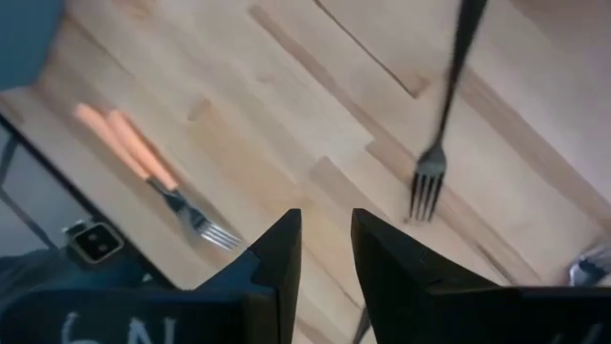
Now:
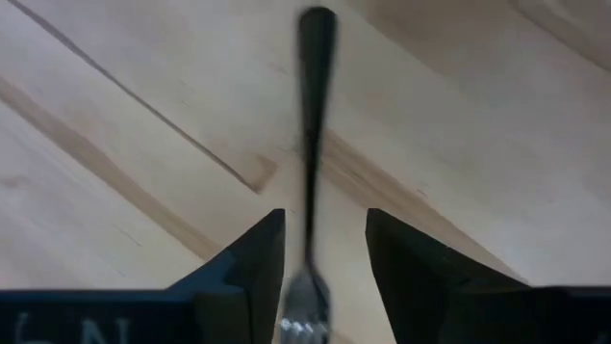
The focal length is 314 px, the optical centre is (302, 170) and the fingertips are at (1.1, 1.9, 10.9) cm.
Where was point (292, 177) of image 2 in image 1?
[437, 91]
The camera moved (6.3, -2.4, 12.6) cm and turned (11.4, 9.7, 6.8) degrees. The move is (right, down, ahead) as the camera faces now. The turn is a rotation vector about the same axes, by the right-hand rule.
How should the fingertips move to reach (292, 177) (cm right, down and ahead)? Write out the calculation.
In image 1: (437, 91)
Lens distortion: small
Corrected for the turn = (437, 91) rotated by (-11.4, -9.7, -6.8) degrees = (369, 146)
Shift in x = 369 − 292 = 77 px
Pixels from centre = 369 − 302 = 67 px
Depth = (focal length × move right − pixels from centre × move ahead) ÷ shift = (314 × 6.3 − 67 × 12.6) ÷ 77 = (1978.2 − 844.2) ÷ 77 = 1134 ÷ 77 = 14.7 cm
Right of the camera = (x − centre x) × depth ÷ focal length = (292 − 302) × 14.7 ÷ 314 = -0.5 cm
Down from the camera = (y − centre y) × depth ÷ focal length = (177 − 170) × 14.7 ÷ 314 = 0.3 cm
Offset = (right, down, depth) − fingertips = (-0.5, 0.3, 14.7) − (1.1, 1.9, 10.9) = (-1.6, -1.6, 3.8) cm
Between the fingers? no
